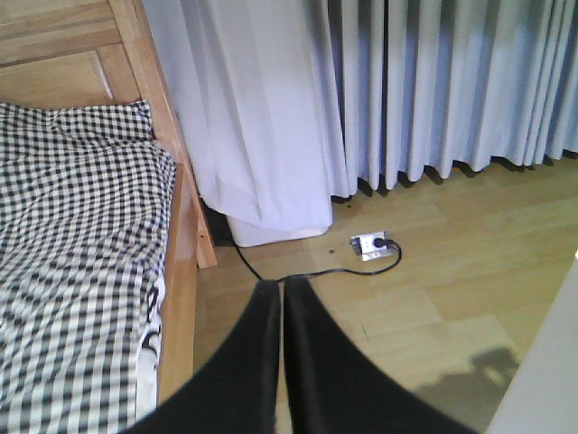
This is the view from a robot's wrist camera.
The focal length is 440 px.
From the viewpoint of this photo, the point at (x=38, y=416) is 0.503 metres away.
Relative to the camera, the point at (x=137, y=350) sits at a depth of 0.605 metres.
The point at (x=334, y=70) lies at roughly 1.392 metres from the camera.
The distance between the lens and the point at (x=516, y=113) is 1.607 metres.
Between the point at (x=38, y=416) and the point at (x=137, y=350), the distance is 0.135 metres.
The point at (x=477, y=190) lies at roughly 1.655 metres from the camera.
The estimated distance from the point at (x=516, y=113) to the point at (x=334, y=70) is 0.711 metres.
